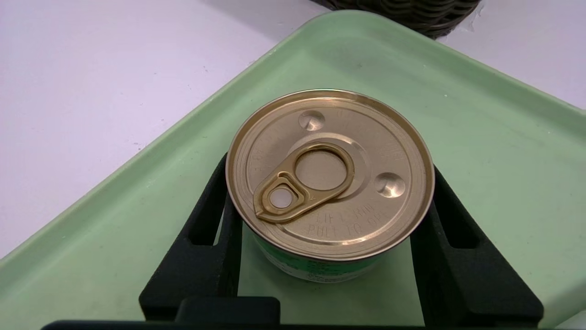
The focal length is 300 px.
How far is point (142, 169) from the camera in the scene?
0.460ft

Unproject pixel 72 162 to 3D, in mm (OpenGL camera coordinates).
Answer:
(-116, 2, -153)

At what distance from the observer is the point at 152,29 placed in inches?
7.95

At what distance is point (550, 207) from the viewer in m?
0.129

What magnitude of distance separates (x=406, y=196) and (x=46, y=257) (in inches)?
5.73

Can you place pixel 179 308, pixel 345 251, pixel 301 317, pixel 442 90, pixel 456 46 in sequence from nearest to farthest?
1. pixel 179 308
2. pixel 345 251
3. pixel 301 317
4. pixel 442 90
5. pixel 456 46

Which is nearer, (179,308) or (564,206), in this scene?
(179,308)

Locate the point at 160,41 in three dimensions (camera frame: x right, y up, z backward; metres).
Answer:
(-0.089, 0.084, -0.196)

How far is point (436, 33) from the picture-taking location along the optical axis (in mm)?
178

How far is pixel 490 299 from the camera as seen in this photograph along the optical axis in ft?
0.217

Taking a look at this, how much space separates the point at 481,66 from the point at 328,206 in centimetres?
13.0

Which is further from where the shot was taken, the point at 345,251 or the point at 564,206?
the point at 564,206

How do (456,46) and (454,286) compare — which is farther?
(456,46)

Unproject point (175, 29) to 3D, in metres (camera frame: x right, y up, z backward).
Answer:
(-0.082, 0.094, -0.201)

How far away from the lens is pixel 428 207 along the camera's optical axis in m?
0.087

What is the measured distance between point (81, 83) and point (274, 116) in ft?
0.482

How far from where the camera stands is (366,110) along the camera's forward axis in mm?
107

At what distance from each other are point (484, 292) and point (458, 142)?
0.097 metres

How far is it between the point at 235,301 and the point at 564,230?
0.141 meters

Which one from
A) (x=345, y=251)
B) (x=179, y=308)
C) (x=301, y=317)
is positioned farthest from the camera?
(x=301, y=317)

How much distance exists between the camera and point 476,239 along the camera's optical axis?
81 mm

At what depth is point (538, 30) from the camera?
0.188m

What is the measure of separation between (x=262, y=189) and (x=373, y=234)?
0.035 metres
